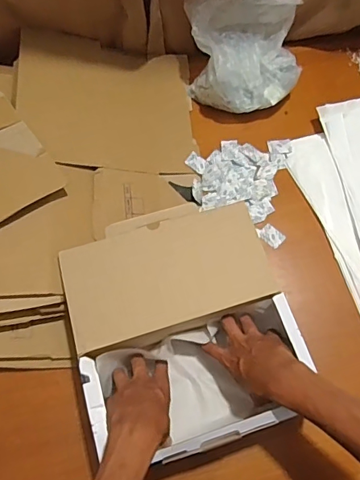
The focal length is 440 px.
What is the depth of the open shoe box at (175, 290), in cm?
62.6
